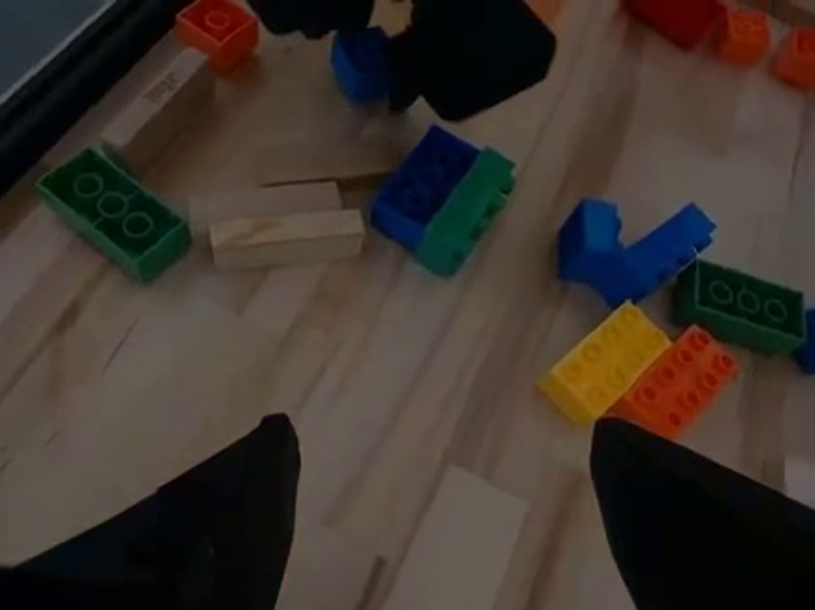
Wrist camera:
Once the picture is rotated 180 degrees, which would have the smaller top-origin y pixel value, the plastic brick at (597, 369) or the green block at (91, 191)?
the plastic brick
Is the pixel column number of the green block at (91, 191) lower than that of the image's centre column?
yes
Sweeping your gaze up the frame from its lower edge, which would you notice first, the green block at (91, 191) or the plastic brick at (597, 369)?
the plastic brick
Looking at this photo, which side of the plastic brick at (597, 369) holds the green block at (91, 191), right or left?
left
